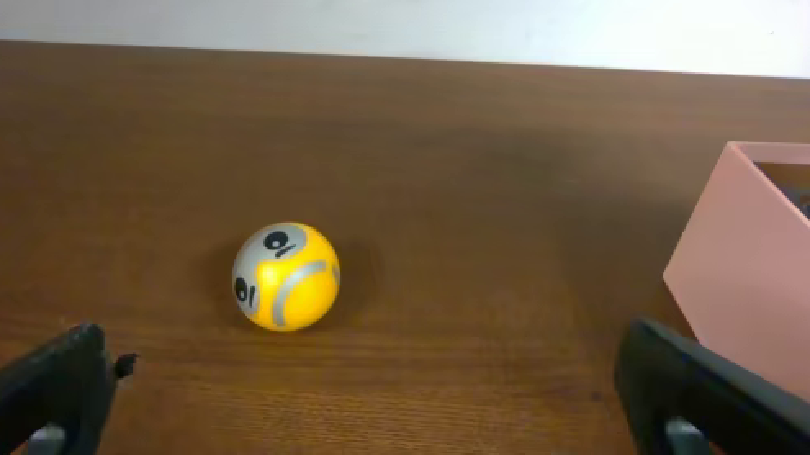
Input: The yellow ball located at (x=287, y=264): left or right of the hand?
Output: left
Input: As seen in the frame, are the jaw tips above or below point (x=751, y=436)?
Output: above
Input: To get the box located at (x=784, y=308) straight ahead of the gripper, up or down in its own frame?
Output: down
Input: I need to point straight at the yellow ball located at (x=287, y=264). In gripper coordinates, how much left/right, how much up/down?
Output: left 4.2 centimetres, then down 9.2 centimetres
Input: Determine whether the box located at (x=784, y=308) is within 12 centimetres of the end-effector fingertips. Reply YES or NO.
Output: NO
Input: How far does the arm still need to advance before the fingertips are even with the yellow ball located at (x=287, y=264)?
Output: approximately 14.8 centimetres
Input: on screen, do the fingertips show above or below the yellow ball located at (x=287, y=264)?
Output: below
